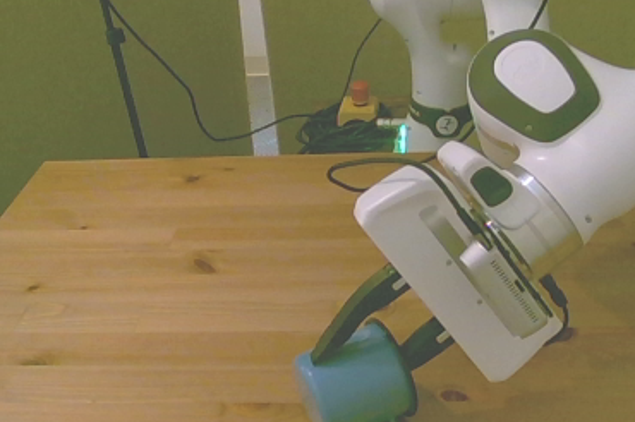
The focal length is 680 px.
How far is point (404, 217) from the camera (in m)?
0.51
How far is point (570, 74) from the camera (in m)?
0.51
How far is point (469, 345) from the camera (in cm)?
54.6
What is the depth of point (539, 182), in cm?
50.5
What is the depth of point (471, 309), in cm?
53.7
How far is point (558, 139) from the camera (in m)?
0.52
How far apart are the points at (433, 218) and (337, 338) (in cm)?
12.2
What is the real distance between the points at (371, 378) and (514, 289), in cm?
13.5
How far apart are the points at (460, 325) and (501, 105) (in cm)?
17.6
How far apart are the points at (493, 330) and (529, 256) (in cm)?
7.7
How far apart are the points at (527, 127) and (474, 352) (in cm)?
18.5
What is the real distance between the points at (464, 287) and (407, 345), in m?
0.07
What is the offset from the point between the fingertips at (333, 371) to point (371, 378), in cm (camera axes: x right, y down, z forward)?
3.1, 0.4, -0.4
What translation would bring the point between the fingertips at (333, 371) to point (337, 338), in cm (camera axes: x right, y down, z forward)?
0.3, -3.1, -2.0
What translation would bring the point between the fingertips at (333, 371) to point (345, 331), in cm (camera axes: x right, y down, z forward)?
1.0, -3.6, -2.0
